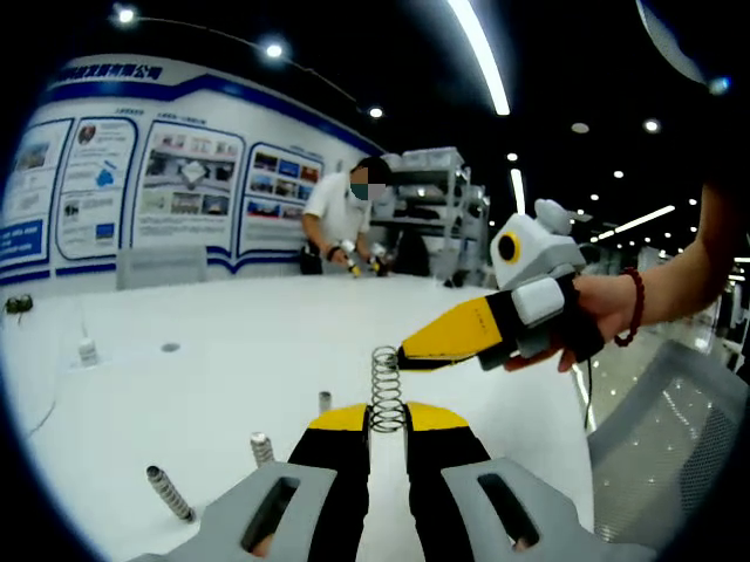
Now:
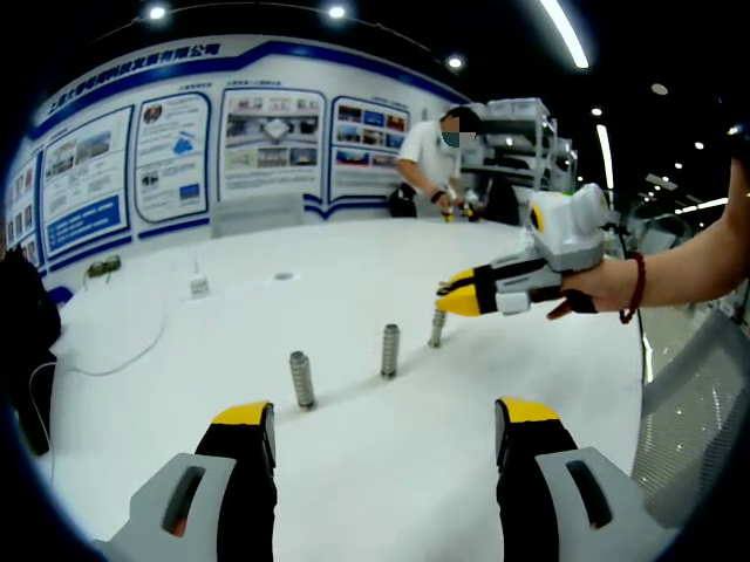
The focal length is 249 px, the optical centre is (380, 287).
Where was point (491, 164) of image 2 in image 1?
[401, 216]
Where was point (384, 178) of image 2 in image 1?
[294, 232]
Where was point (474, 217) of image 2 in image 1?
[381, 271]
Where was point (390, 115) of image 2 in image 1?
[305, 166]
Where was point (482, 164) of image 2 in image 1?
[392, 216]
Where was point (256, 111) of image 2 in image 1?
[177, 150]
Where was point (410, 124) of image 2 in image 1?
[323, 176]
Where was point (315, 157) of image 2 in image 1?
[227, 206]
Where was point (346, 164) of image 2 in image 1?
[256, 216]
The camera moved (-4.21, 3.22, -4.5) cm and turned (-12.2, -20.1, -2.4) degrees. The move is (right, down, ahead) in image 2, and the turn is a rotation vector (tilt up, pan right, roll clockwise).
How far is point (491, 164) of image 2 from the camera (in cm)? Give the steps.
Match in image 1: (401, 216)
Lens distortion: too large to triangulate
Estimated depth ≈ 208.1 cm
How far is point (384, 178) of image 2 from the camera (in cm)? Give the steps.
Match in image 1: (294, 232)
Lens distortion: too large to triangulate
Estimated depth ≈ 252.6 cm
